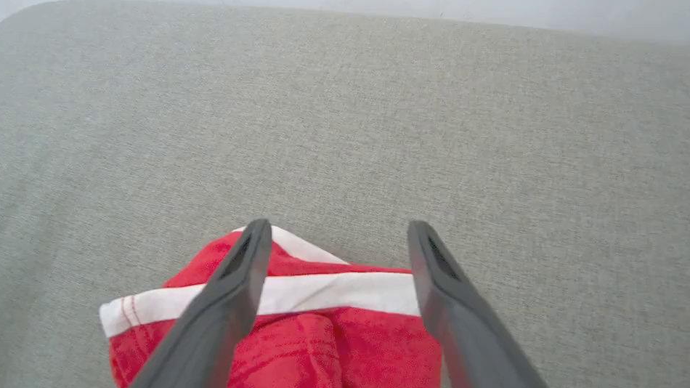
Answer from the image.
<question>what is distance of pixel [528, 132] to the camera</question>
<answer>Estimated at 10.7 in.</answer>
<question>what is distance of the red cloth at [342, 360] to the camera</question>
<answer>Estimated at 7.0 in.</answer>
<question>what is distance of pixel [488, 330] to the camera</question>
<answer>Estimated at 2.7 in.</answer>
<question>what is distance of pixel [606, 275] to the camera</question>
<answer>Estimated at 8.4 in.</answer>
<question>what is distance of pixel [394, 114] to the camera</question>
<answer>Estimated at 11.5 in.</answer>
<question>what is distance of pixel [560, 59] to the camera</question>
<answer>Estimated at 12.6 in.</answer>
